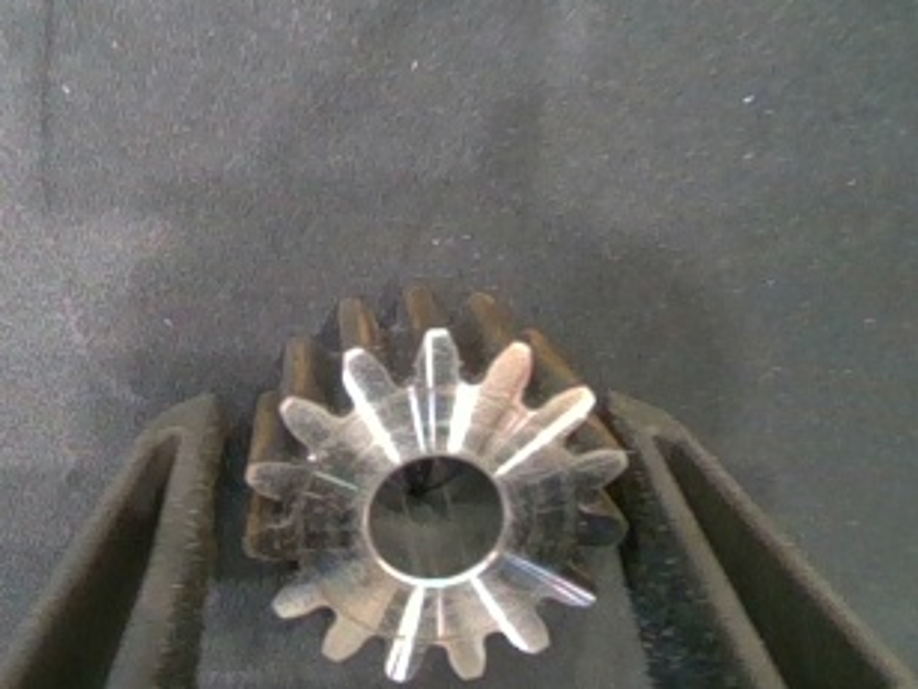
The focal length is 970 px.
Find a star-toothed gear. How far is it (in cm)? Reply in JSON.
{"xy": [433, 508], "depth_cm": 10.9}
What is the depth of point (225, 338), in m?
0.12
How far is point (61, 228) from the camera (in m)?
0.12
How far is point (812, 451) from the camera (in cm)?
12.7
